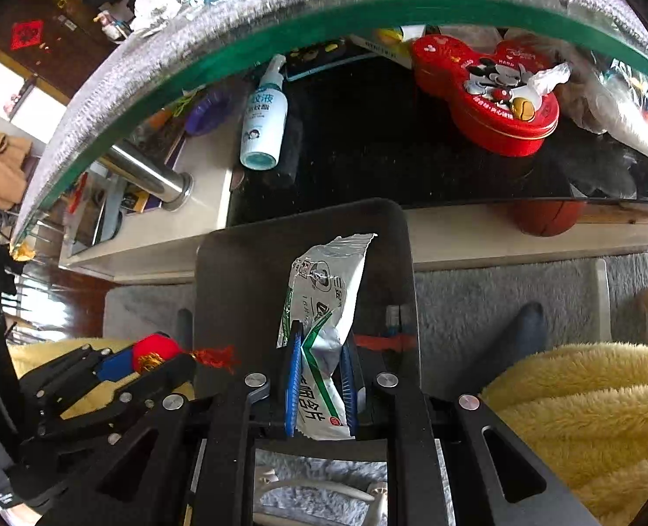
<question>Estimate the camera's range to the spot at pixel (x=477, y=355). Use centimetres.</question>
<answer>The depth is 33.8 cm.</answer>
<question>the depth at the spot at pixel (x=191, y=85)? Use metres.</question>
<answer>Its depth is about 0.072 m.</answer>
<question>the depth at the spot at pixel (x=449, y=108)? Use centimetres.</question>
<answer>About 21.1 cm.</answer>
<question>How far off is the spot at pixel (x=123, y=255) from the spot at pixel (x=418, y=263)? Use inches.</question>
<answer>About 17.5 in, straight-line.</answer>
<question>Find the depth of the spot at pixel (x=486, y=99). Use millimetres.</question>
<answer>Estimated at 157 mm.</answer>
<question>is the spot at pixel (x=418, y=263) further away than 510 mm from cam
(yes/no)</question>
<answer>no</answer>
